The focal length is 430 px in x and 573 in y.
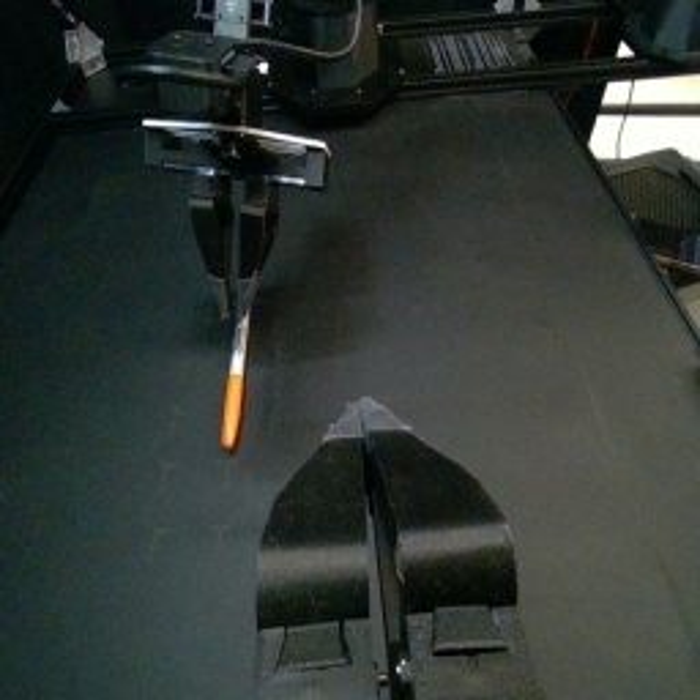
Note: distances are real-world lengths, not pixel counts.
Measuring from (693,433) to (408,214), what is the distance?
311mm

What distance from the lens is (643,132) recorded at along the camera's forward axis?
902mm

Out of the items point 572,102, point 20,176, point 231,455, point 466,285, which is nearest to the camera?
point 231,455

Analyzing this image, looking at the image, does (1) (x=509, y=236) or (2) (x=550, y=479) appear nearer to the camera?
(2) (x=550, y=479)

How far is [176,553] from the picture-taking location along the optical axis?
12.43 inches

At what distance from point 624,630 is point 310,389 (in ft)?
0.869

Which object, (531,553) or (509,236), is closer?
(531,553)

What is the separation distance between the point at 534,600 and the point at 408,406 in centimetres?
14.4

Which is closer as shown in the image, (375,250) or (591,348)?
(591,348)

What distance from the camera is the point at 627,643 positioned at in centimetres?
27.5

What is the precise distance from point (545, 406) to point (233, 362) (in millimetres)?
267

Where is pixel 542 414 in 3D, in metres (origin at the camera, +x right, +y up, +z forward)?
(0.163, -0.037, 0.360)

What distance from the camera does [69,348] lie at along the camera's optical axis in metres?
0.418

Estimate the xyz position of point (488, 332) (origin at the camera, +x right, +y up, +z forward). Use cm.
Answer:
(13.1, 1.6, 40.6)

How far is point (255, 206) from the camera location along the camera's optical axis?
1.126 feet

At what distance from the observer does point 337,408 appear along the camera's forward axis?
372 millimetres

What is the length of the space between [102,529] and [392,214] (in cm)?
37.0

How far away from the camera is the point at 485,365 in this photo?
15.27 inches

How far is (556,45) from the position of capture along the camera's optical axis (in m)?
0.807

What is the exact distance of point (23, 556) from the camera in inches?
12.58

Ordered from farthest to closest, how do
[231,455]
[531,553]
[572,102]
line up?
[572,102] → [231,455] → [531,553]

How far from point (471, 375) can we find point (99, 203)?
47.6 centimetres

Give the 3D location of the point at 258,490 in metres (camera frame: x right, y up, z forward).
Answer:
(-0.072, -0.080, 0.338)
